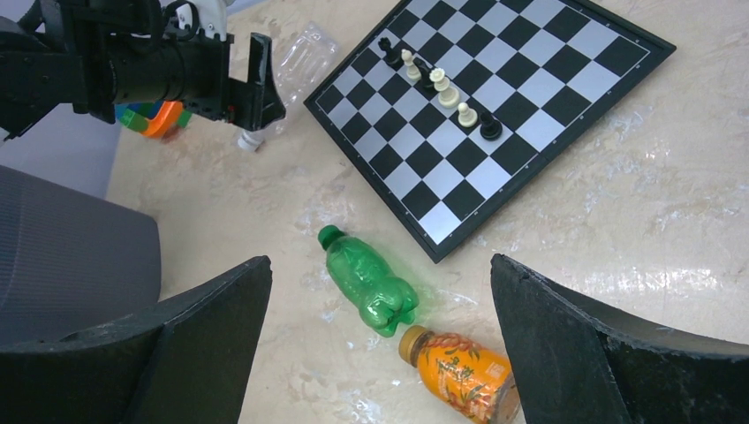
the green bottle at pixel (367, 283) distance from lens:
40.1 cm
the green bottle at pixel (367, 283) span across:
5.8 cm
